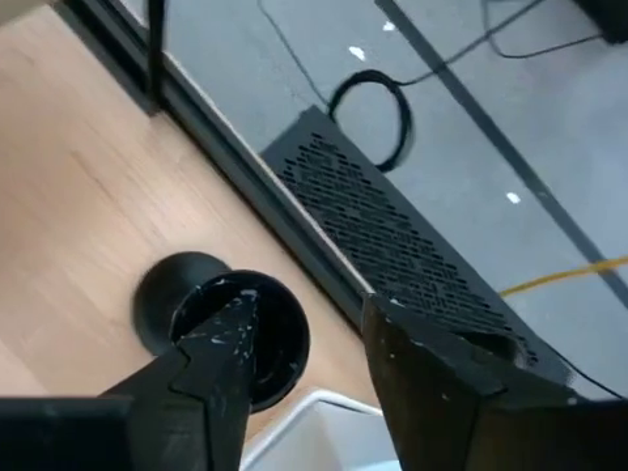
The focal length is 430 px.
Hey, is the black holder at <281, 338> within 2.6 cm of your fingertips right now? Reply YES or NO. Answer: YES
